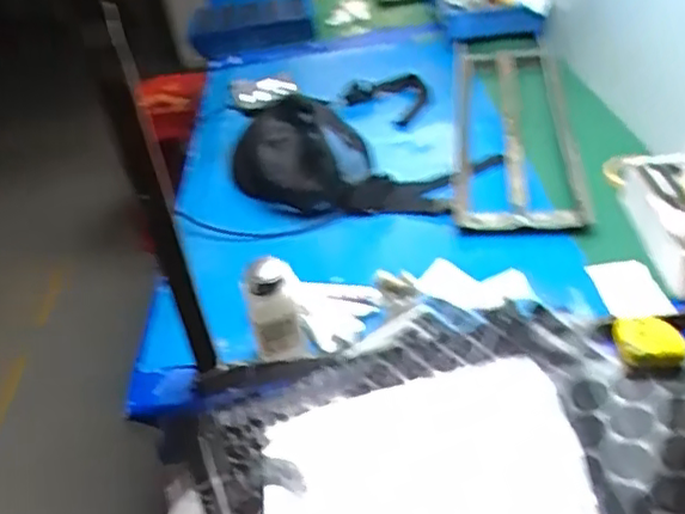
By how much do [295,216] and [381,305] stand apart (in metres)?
0.25

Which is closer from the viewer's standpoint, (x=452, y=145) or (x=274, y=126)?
(x=274, y=126)

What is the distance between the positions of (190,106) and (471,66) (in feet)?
3.28

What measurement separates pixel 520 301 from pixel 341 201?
331mm

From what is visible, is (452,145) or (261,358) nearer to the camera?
(261,358)

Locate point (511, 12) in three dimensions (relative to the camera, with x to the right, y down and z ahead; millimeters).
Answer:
(371, -537, 1530)

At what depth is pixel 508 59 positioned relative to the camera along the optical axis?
4.647 feet

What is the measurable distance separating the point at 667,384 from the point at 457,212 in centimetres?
36.6

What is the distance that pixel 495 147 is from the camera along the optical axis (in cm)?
112.3

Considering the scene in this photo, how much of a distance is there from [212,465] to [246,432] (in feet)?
0.15

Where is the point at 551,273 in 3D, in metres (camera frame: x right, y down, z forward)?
(0.283, 0.022, 0.942)

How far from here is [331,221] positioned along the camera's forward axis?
3.299ft

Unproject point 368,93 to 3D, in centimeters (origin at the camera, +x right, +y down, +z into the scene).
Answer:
(5.4, -33.6, 143.3)

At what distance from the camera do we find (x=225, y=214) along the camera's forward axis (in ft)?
3.67

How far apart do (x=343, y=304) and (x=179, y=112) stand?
1.43 metres

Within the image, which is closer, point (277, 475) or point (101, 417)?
point (277, 475)

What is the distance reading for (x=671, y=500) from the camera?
0.58 metres

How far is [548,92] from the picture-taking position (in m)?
1.29

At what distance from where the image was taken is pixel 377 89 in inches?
55.56

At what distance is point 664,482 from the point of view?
60.2 cm

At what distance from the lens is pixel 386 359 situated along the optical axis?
74.4 cm

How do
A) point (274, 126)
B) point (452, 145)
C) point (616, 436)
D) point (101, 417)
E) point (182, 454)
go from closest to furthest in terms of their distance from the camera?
point (616, 436) → point (182, 454) → point (274, 126) → point (452, 145) → point (101, 417)

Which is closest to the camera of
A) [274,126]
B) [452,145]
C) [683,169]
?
[683,169]
